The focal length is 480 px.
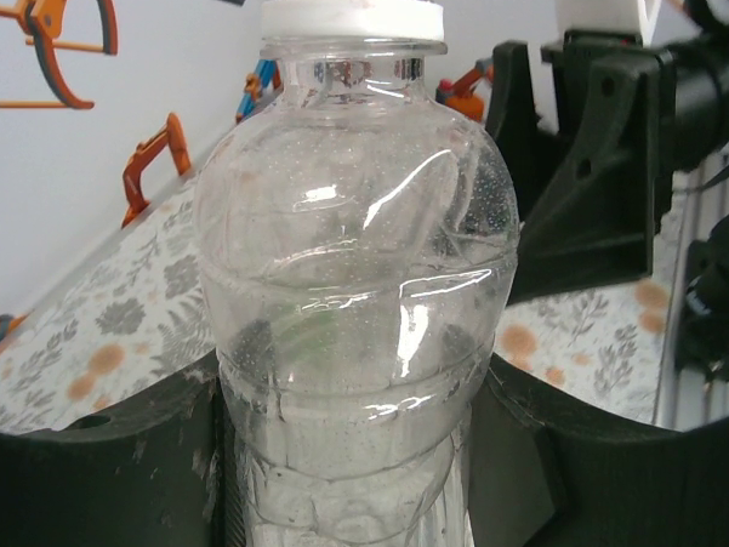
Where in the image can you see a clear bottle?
[358,286]

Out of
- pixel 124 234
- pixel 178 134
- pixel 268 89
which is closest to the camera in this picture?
pixel 124 234

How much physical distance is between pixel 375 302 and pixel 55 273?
2.368 feet

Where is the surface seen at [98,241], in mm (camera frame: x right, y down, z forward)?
(-396, -47, 695)

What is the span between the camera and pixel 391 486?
0.081 meters

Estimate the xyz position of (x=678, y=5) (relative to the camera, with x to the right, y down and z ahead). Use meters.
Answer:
(0.415, -0.354, 0.633)

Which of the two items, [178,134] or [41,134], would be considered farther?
[178,134]

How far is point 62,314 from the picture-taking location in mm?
600

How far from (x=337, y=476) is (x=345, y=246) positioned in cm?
3.8

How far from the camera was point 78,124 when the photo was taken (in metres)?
0.611

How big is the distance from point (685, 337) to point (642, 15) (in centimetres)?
45.0

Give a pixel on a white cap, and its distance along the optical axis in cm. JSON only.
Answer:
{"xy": [352, 18], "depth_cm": 6.9}

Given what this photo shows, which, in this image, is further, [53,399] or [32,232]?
[32,232]

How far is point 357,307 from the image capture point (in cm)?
7.1

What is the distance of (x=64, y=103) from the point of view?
58.6 cm

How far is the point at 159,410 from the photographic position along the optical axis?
3.18 inches

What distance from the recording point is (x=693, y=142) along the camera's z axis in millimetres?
218

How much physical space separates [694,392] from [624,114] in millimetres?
448

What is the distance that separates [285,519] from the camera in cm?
8.4
